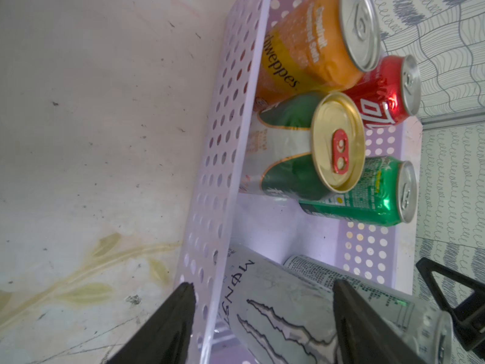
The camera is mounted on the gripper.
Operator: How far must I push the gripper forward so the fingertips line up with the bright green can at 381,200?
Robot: 8.2 cm
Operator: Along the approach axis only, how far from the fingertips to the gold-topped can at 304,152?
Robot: 4.3 cm
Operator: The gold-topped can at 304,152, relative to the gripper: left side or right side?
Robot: Right
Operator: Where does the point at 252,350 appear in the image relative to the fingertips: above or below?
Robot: Below
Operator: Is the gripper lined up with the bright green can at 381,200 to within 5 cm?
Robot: No
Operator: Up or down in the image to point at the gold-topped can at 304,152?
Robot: Up
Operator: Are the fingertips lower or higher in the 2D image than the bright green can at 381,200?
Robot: Lower
